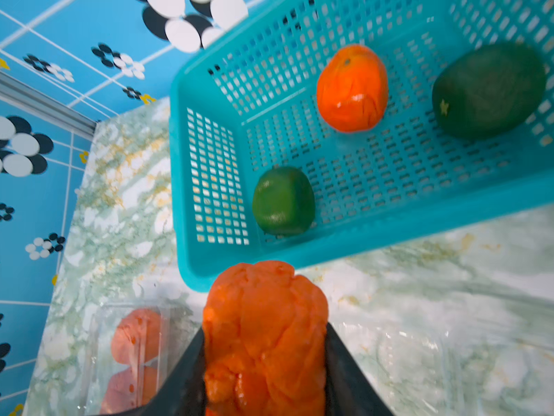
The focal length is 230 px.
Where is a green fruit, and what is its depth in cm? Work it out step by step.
Pixel: (489, 90)
Opposite edges: (472, 51), (507, 130)
Size in the image = √((507 - 472)² + (130 - 51)²) = 86 px
Real size ≈ 6.5 cm
Depth = focal length · real size / size in the image = 230 · 6.5 / 86 = 17.4 cm
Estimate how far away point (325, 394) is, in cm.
7.8
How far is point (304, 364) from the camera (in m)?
0.073
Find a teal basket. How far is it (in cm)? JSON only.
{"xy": [403, 182], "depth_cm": 24.5}
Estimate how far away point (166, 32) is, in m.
0.385
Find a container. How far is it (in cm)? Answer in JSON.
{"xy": [124, 374], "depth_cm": 29.1}
